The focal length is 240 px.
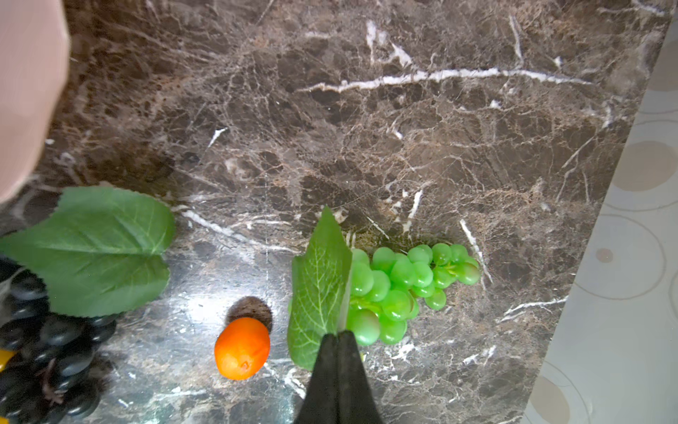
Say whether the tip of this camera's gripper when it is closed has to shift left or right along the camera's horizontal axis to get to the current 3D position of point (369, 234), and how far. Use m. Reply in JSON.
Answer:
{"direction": "right", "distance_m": 0.029}

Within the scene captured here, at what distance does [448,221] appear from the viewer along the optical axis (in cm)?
23.1

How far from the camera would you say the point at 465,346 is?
0.273 m

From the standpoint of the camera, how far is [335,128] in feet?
0.625

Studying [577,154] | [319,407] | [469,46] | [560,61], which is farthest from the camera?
[577,154]

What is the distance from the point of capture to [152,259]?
6.27 inches

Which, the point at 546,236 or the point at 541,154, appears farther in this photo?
the point at 546,236

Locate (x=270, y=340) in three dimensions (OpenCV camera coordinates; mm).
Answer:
(-63, 114, 221)

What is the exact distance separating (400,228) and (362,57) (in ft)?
0.450

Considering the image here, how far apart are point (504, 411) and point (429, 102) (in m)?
0.383

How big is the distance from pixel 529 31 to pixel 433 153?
0.415 ft

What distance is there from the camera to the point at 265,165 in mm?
186

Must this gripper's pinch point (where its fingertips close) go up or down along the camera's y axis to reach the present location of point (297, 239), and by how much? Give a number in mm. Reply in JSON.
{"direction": "up", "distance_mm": 27}

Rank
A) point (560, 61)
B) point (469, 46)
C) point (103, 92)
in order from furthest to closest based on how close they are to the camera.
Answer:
point (560, 61) > point (469, 46) > point (103, 92)

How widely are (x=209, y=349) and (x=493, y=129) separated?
317 mm

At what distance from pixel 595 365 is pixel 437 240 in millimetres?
306

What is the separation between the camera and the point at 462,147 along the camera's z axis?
217 mm

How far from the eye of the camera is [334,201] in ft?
0.669

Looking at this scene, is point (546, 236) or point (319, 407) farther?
point (546, 236)

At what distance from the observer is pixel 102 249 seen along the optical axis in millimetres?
143

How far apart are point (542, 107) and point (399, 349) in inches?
10.46

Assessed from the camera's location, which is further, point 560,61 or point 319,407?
point 560,61

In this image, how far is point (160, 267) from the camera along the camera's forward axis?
0.523 ft

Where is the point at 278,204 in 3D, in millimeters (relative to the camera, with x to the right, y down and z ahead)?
(-50, -4, 195)

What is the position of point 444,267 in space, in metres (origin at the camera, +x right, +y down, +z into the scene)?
(0.095, 0.048, 0.214)

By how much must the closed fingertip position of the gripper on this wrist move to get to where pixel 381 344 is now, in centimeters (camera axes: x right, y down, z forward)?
(4.5, 8.1, 15.4)

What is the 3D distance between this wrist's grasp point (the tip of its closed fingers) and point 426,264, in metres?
0.124
